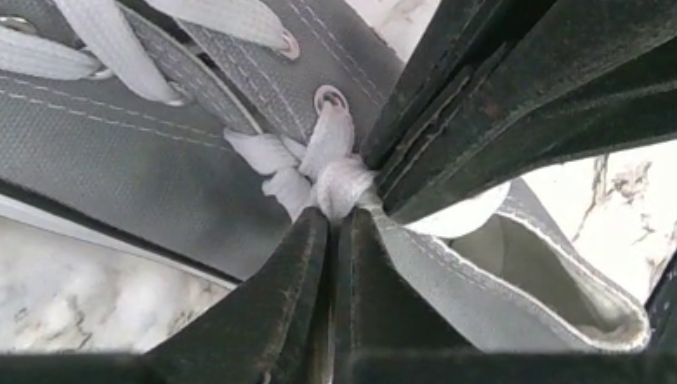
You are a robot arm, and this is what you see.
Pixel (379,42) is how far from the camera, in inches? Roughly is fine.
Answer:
7 inches
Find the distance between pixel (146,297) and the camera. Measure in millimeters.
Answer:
200 millimeters
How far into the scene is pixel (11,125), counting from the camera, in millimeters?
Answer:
144 millimeters
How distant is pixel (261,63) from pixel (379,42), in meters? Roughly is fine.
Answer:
0.04 meters
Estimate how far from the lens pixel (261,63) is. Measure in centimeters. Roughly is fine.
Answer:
14 centimeters
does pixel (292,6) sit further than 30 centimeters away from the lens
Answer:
No
